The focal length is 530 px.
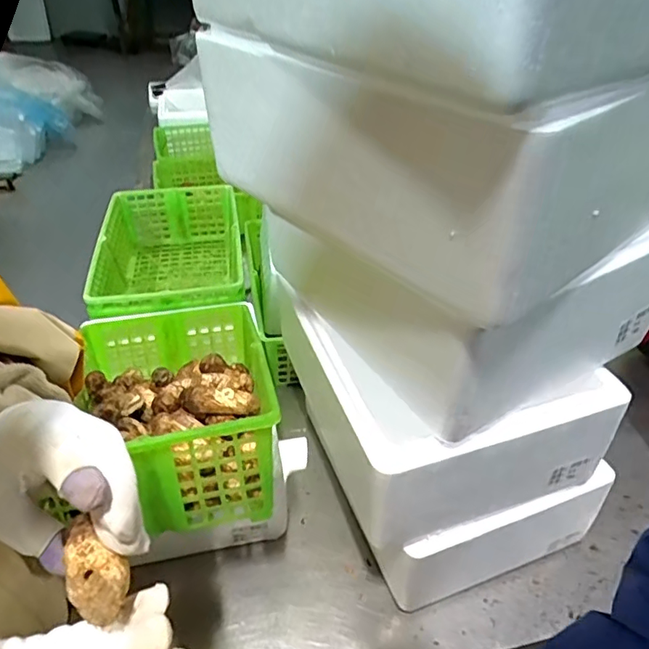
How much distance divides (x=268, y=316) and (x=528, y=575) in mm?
475

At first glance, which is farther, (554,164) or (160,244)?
(160,244)

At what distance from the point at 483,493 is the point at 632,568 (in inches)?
4.51

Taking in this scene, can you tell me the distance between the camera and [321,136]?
32.7 centimetres

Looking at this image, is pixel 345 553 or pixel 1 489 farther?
pixel 345 553

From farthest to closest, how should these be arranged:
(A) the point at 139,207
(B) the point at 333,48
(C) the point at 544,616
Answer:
(A) the point at 139,207 → (C) the point at 544,616 → (B) the point at 333,48

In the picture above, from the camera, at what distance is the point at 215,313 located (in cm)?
71.2

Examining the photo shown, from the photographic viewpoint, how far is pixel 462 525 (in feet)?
1.528

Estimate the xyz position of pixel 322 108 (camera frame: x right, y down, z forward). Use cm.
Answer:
(-0.1, -12.7, 31.2)

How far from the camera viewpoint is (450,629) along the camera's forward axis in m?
0.529

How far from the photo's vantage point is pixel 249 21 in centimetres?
32.9

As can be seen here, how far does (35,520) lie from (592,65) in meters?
0.351

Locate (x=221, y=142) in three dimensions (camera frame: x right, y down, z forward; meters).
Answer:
(-0.082, -0.146, 0.426)

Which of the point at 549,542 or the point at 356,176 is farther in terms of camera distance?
the point at 549,542

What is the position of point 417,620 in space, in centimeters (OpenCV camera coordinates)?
(9.3, 29.8, 53.5)

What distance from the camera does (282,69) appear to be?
1.082ft

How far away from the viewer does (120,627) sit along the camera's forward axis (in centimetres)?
27.8

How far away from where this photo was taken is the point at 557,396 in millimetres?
428

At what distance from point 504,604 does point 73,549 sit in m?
0.454

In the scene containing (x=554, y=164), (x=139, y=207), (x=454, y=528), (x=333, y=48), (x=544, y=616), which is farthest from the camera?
(x=139, y=207)

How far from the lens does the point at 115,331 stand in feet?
2.256

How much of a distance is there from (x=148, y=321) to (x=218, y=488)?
1.072 ft

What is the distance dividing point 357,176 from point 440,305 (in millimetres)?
93
